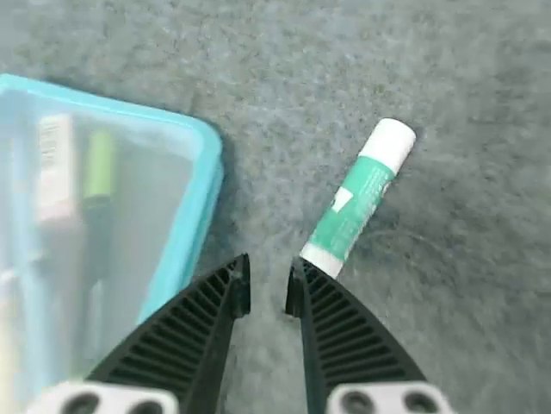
| point 519,227 observed depth (centimeters) | 18.9 |
| point 235,399 z distance from camera (centimeters) | 18.1 |
| point 519,227 → point 523,96 length (centimeters) | 7.0 |
| point 341,43 range from camera (centimeters) | 21.8 |
| point 350,374-point 523,96 closer to camera | point 350,374 |
| lens-to-point 512,150 distance (centimeters) | 19.7 |
